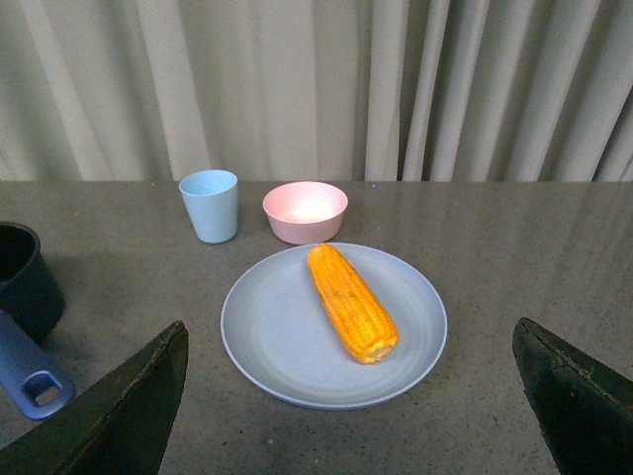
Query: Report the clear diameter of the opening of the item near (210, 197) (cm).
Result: 7
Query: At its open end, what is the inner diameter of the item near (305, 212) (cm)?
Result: 11
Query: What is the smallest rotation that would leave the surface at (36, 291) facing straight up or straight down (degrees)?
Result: 87
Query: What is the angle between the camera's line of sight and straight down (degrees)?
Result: 57
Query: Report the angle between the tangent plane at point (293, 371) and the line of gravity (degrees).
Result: 89
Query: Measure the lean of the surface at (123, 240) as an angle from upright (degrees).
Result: 90
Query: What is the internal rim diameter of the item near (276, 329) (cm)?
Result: 21
